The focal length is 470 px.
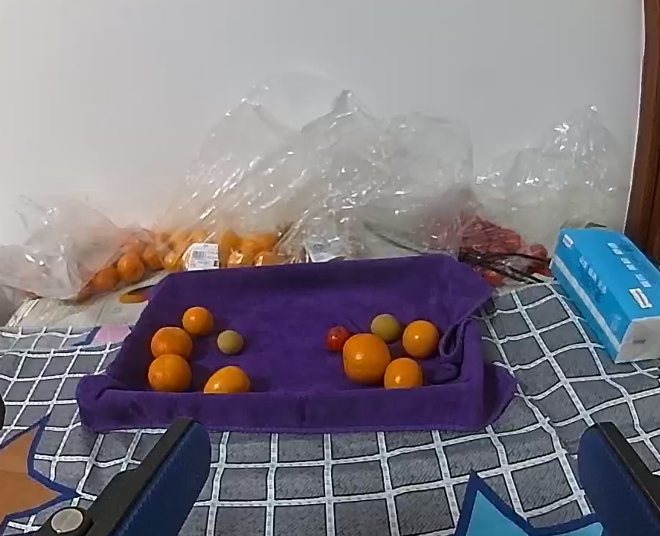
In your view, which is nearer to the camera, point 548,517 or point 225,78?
point 548,517

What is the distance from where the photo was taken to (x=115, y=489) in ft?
0.257

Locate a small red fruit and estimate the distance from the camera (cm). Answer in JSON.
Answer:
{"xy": [338, 338], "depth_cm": 42.9}

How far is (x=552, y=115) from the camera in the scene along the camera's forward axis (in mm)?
586

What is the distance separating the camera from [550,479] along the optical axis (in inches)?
10.82

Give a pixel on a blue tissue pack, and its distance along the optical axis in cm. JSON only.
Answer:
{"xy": [619, 293], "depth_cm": 35.9}

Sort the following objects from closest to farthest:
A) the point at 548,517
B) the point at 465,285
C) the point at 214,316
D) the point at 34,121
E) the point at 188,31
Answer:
the point at 548,517, the point at 465,285, the point at 214,316, the point at 188,31, the point at 34,121

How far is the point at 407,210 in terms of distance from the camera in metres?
0.504

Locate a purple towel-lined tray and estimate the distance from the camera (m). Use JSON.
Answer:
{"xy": [294, 411], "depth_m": 0.351}

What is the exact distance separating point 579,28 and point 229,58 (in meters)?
0.475

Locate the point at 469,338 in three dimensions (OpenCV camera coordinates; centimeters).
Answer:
(11.7, 6.0, 38.2)

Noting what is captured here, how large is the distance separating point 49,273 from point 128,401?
0.819 ft

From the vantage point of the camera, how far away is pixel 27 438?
14.38 inches

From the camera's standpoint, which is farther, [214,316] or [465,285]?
[214,316]

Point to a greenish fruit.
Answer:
(384, 326)

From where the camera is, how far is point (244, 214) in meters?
0.588

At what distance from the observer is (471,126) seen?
603 millimetres

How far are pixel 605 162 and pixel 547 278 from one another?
265 millimetres

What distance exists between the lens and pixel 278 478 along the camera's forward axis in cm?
31.8

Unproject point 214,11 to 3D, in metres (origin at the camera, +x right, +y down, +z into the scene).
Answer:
(-0.161, -0.334, 0.540)

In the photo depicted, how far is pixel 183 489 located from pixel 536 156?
0.603 m
